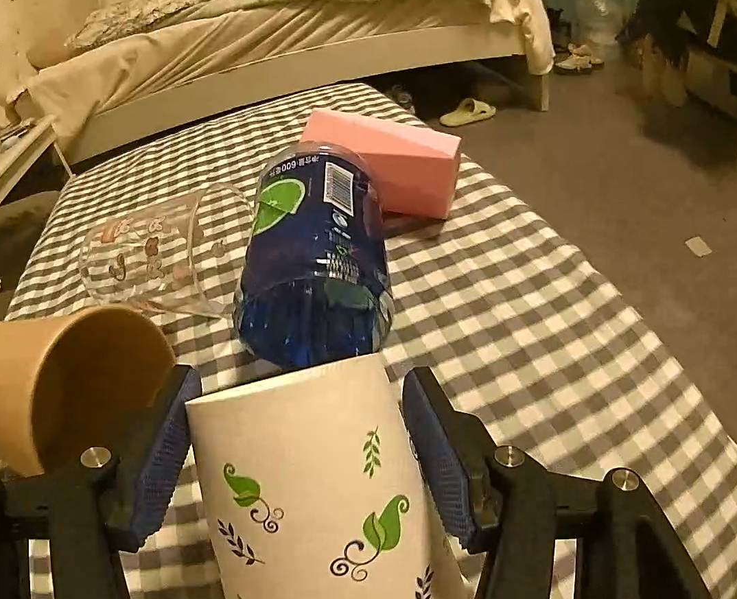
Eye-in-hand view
> Need depth of the white paper cup seen at <323, 525> from the camera.
a: 3.7cm
b: 5.3cm
c: 7.7cm
d: 2.6cm
c
> Need depth of the pink box seen at <392, 161> from the camera.
a: 23.6cm
b: 13.2cm
c: 42.2cm
a
> Need depth of the brown paper cup seen at <55, 403> from the camera.
a: 9.5cm
b: 17.6cm
b
> Need depth of the blue bottle seen at <316, 265> from the camera.
a: 3.4cm
b: 7.3cm
c: 15.7cm
d: 33.5cm
c
> Need depth of the checked table seen at <556, 347> from the camera.
a: 8.9cm
b: 40.2cm
c: 18.9cm
d: 4.2cm
c
> Need depth of the bed seen at <316, 3> from the camera.
a: 218.0cm
b: 106.8cm
c: 311.4cm
d: 152.6cm
b
> Camera distance of point <441, 267>?
a: 23.5cm
b: 107.0cm
c: 64.6cm
d: 39.0cm
a
